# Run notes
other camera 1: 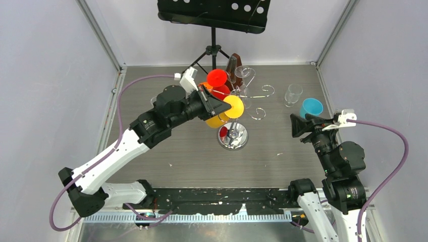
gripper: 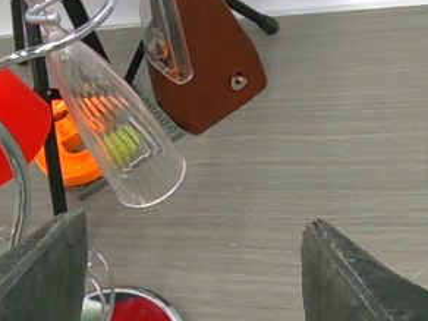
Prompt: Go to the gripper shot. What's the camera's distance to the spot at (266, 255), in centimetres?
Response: 56

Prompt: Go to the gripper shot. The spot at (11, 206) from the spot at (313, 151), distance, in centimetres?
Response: 32

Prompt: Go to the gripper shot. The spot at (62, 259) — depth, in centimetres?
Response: 12

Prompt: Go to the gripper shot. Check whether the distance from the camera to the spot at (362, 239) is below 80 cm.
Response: Yep

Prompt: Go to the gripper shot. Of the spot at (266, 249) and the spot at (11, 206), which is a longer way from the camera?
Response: spot at (11, 206)

